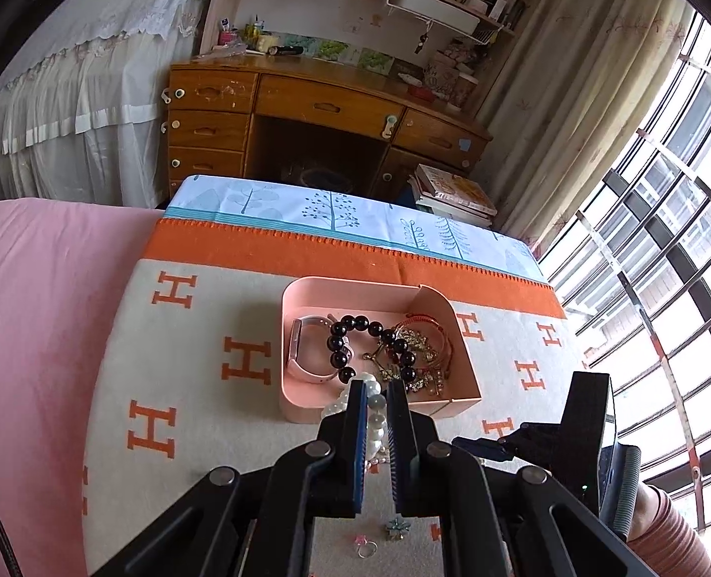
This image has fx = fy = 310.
Seen from the camera, of pixel (554, 461) and pixel (476, 69) the further one is pixel (476, 69).
Comparing how far pixel (477, 424) and pixel (352, 53) are from the camera, the farther is pixel (352, 53).
In the real scene, pixel (477, 424) and pixel (554, 461) are separated by 16.9 centimetres, point to point.
Along the camera's viewing axis, pixel (365, 362) is 29.7 centimetres out.
The straight-line distance between pixel (365, 362) and pixel (352, 53) is 146.3 centimetres.
In camera coordinates, pixel (401, 302) has a depth of 33.6 centimetres.
